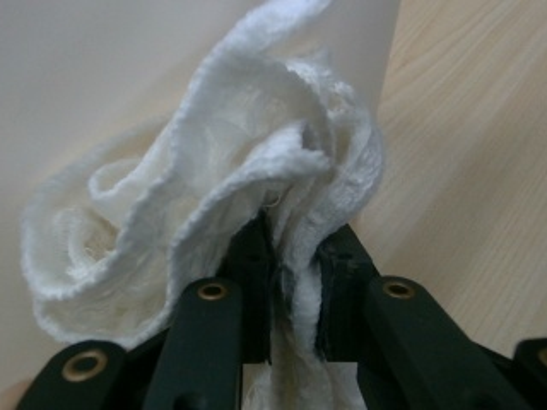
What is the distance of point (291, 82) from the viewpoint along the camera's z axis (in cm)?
8.3

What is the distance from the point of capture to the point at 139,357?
0.205 feet

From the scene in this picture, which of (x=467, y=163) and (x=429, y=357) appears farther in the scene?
(x=467, y=163)

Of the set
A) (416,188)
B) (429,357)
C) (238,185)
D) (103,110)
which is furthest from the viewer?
(103,110)

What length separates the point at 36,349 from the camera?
0.165 metres

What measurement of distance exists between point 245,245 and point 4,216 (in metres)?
0.198

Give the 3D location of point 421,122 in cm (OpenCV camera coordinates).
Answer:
(8.1, -4.6, 20.9)

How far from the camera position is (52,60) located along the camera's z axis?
0.259m

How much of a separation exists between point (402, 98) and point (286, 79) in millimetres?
159

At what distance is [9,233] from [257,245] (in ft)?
0.622

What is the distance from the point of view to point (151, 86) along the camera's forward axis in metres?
0.262

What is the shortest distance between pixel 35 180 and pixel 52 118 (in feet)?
0.162

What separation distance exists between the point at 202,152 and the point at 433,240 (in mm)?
125

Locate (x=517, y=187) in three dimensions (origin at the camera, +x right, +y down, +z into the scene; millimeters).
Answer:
(114, -8, 180)

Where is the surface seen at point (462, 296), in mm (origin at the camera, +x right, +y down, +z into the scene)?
(78, 38, 157)

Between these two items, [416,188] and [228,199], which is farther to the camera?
[416,188]

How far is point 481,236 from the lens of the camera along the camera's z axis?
0.169m

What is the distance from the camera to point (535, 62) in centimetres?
22.1

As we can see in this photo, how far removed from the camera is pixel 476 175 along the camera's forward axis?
0.186m

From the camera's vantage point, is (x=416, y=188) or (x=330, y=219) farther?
(x=416, y=188)

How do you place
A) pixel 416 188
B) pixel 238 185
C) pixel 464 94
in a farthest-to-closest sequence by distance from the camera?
pixel 464 94 → pixel 416 188 → pixel 238 185

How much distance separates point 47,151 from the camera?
23.4cm

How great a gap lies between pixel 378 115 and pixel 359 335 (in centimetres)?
16.3
